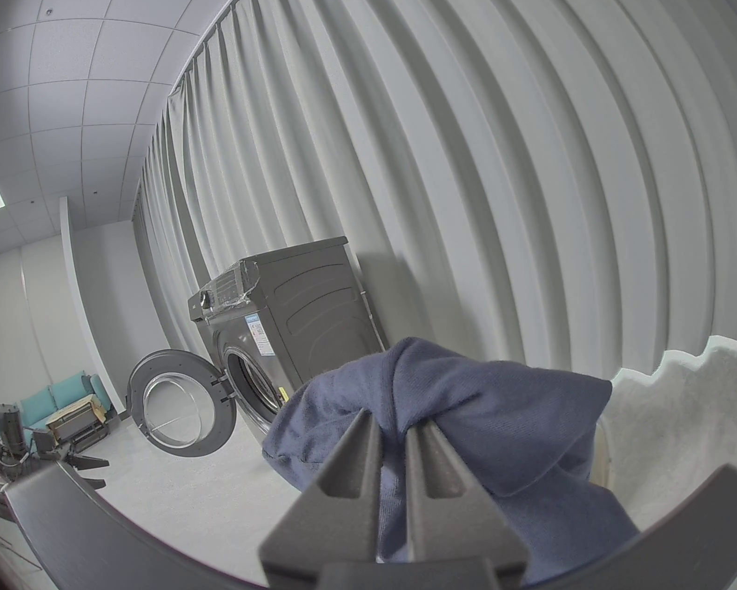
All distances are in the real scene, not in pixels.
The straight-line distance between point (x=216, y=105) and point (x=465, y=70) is 163.6 centimetres.
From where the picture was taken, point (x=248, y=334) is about 60.1 centimetres away.
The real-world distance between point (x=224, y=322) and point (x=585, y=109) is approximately 128.6 centimetres.
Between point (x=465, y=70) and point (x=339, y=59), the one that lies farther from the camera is point (x=339, y=59).
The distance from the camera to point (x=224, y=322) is 67.2 centimetres.
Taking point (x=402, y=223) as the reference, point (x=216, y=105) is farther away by 37.8 centimetres.
